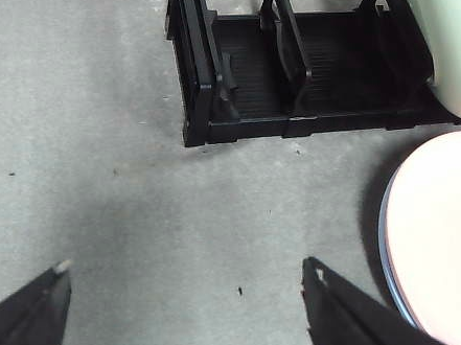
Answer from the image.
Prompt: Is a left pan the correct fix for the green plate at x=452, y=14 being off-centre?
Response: no

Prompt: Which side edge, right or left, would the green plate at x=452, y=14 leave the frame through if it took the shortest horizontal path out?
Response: right

